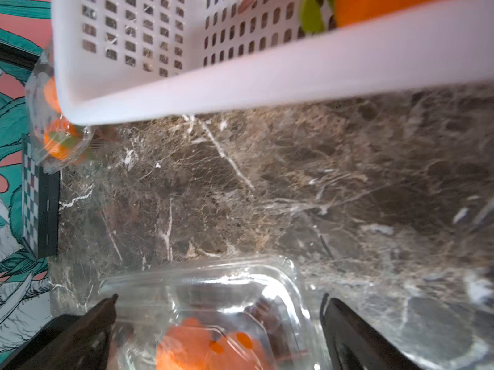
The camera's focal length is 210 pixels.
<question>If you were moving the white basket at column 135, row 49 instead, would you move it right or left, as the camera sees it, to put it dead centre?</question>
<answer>right</answer>
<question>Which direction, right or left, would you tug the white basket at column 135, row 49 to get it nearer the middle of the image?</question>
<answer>right</answer>
